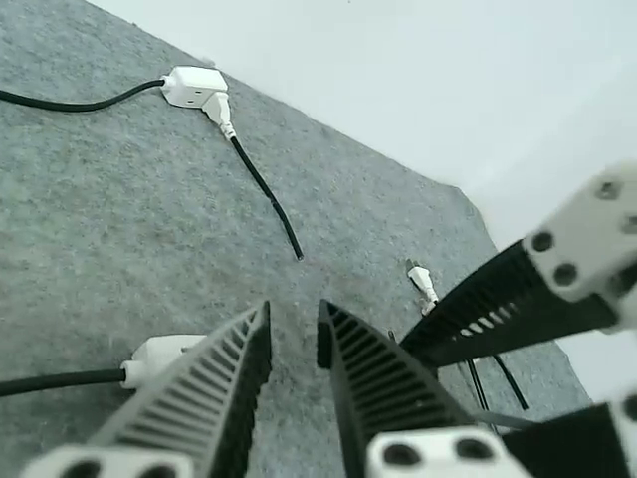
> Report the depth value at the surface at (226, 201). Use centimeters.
32.4 cm
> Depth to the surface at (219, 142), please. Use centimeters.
36.0 cm
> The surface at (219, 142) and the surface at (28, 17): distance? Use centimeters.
15.1 cm
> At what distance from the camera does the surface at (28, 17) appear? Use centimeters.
30.6 cm
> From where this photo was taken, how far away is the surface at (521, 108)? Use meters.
0.622 m
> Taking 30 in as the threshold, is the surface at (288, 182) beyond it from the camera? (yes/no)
no
